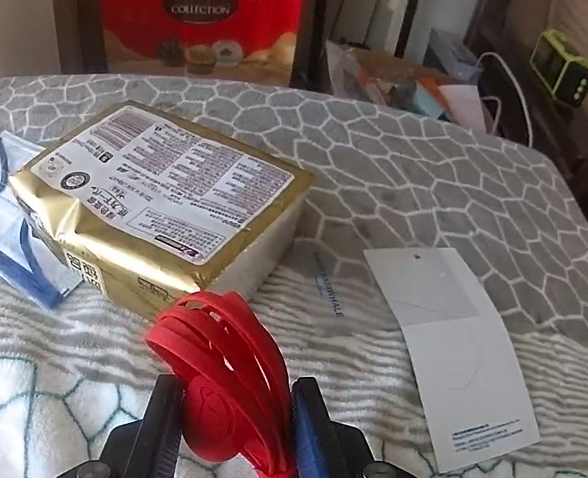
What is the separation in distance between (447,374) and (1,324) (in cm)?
23.0

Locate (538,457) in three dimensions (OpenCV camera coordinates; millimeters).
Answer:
(133, 109, 187)

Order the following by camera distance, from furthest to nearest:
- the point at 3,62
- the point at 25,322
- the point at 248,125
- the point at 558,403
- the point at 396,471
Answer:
the point at 3,62
the point at 248,125
the point at 558,403
the point at 25,322
the point at 396,471

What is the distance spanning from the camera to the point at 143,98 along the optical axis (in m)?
0.35

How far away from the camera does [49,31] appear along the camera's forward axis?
52.2cm

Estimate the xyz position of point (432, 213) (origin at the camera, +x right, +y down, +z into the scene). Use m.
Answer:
(0.099, -0.019, 0.306)

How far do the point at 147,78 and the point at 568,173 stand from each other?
56.2cm

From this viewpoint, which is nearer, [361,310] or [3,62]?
[361,310]

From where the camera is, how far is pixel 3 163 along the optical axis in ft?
0.90

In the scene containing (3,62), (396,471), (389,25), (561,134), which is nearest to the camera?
(396,471)

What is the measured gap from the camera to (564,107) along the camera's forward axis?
61.7 cm

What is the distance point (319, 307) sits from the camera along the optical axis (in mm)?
231

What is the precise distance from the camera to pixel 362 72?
787mm

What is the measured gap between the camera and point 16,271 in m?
0.21

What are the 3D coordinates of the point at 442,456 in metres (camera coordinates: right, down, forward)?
(0.073, 0.099, 0.182)

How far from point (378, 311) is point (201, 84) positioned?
26.0cm

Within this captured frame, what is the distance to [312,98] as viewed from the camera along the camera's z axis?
15.16 inches

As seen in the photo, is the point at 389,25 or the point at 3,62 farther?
the point at 389,25

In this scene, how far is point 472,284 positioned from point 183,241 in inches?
6.96

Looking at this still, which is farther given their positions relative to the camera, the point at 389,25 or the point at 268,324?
the point at 389,25

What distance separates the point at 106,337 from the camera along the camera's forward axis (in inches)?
7.68

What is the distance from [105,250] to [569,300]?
0.983 feet

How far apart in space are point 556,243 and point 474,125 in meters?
0.56
